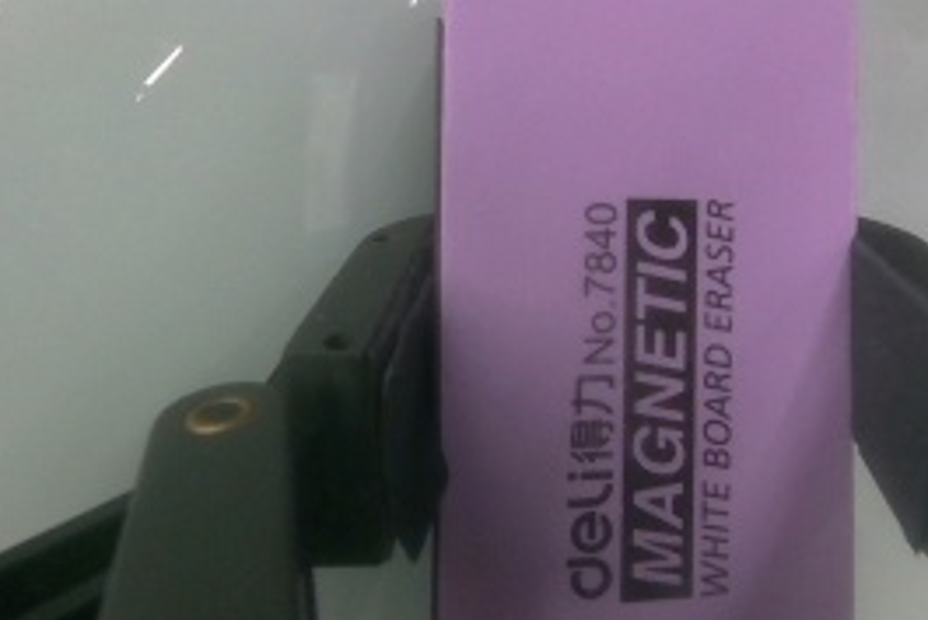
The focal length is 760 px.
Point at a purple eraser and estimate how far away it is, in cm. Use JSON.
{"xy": [646, 523], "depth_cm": 7.7}
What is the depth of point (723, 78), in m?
0.08
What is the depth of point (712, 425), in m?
0.08
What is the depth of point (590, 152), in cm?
7.8
